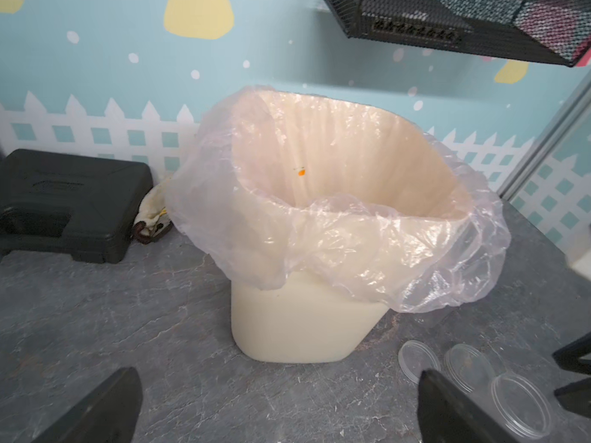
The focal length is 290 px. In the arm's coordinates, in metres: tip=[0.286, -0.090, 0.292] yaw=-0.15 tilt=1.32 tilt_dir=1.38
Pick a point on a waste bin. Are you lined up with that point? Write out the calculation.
Waste bin: at (345, 220)
Where the gripper would land if lowered straight down: below the picture
Error right in the picture ≈ 0.046 m
Error up in the picture ≈ 0.102 m
Picture right, in the arm's axes = (cos(yaw), sin(yaw)) = (cos(-0.15), sin(-0.15)) = (0.989, -0.149)
Picture up, in the arm's axes = (-sin(yaw), cos(yaw)) = (0.149, 0.989)
Move = error right × picture right + error up × picture up = 0.046 × (0.989, -0.149) + 0.102 × (0.149, 0.989) = (0.061, 0.094) m
New position = tip + move = (0.286, -0.090) + (0.061, 0.094) = (0.347, 0.004) m
Length of the move = √(0.061² + 0.094²) = 0.112 m
Lined up (within 0.02 m)? 0.112 ≥ 0.02, so no
